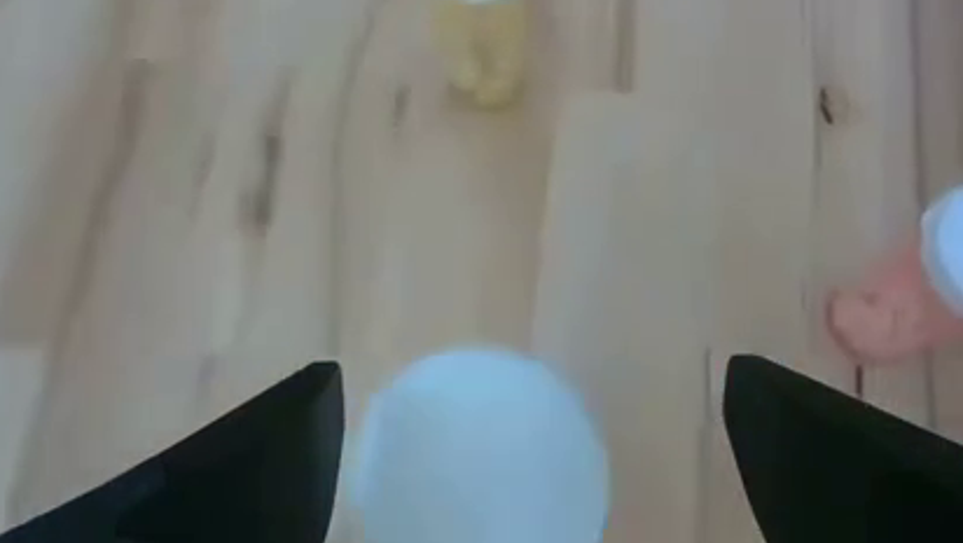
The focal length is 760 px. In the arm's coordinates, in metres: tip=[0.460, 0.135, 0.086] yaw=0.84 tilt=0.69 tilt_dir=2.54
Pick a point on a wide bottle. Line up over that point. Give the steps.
Wide bottle: pixel (477, 492)
Where the gripper would land: (534, 413)
Offset right in the picture ≈ -0.010 m
Offset up in the picture ≈ -0.013 m
Picture right, in the arm's axes = (cos(yaw), sin(yaw)) = (cos(0.84), sin(0.84)) = (0.667, 0.745)
Picture up, in the arm's axes = (-sin(yaw), cos(yaw)) = (-0.745, 0.667)
Move = offset right × picture right + offset up × picture up = -0.010 × (0.667, 0.745) + (-0.013) × (-0.745, 0.667) = (0.003, -0.016) m
Goal = tip + move = (0.460, 0.135) + (0.003, -0.016) = (0.463, 0.119) m
Length of the move = √(0.003² + (-0.016)²) = 0.016 m
Already lined up (within 0.02 m)? 0.016 < 0.02, so yes
